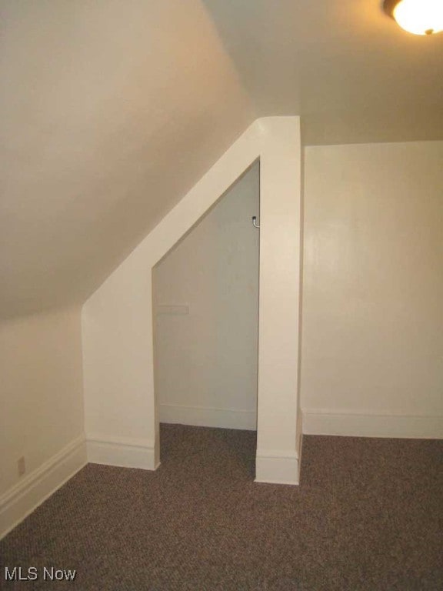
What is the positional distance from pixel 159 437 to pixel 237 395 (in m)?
0.74

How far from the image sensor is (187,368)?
3373 millimetres

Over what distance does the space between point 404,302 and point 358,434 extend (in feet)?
3.66

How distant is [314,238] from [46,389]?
7.26ft

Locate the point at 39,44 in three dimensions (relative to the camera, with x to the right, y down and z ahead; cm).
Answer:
(-48, -66, 103)

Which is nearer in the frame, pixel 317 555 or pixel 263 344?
pixel 317 555

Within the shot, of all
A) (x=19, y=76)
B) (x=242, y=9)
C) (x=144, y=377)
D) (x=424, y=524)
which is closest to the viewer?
(x=19, y=76)

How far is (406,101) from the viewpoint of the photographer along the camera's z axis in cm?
221

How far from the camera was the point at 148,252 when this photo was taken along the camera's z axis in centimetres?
255

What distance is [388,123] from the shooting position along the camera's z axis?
256cm

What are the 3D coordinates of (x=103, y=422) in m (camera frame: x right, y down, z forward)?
(-0.82, 0.87, 2.71)

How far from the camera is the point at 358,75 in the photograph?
6.20 feet

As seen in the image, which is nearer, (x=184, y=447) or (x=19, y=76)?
(x=19, y=76)

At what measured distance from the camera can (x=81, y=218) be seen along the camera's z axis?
1.80 metres

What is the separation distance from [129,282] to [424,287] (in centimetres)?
225

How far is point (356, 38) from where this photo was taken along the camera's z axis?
1601 millimetres

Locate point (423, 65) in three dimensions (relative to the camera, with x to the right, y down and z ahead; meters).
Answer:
(0.94, -1.07, 1.82)

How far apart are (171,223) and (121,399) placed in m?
1.23

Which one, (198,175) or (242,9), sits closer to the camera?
(242,9)

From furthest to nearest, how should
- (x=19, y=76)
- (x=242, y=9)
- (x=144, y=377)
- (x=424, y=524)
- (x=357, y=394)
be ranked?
1. (x=357, y=394)
2. (x=144, y=377)
3. (x=424, y=524)
4. (x=242, y=9)
5. (x=19, y=76)

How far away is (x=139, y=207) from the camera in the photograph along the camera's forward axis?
2.14 metres

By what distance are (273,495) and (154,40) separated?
7.70 feet

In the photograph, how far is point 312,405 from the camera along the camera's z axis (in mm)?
3207
